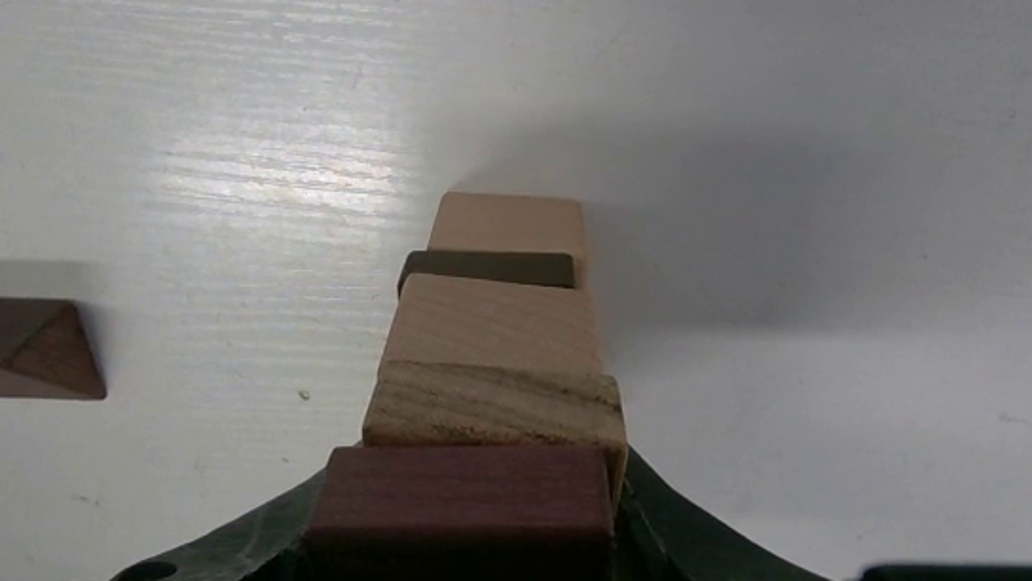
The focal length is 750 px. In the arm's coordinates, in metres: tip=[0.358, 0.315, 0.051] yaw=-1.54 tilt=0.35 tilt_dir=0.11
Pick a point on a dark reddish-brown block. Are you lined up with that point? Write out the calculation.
Dark reddish-brown block: pixel (465, 506)
Spot straight below the gripper: (497, 442)
Offset right in the picture: about 0.001 m
Offset up in the picture: about 0.037 m, after correcting for the viewing angle (in raw pixels, the point is below the landing spot)
Picture right, in the arm's axes = (cos(yaw), sin(yaw)) = (cos(-1.54), sin(-1.54)) = (0.031, -1.000)
Picture up, in the arm's axes = (-sin(yaw), cos(yaw)) = (1.000, 0.031)
Move = offset right * picture right + offset up * picture up = 0.001 * (0.031, -1.000) + 0.037 * (1.000, 0.031) = (0.037, 0.000) m
Target = tip + move = (0.358, 0.315) + (0.037, 0.000) = (0.395, 0.315) m
Distance to move = sqrt(0.037^2 + 0.000^2) = 0.037 m
Lined up (within 0.02 m)? 0.037 >= 0.02, so no
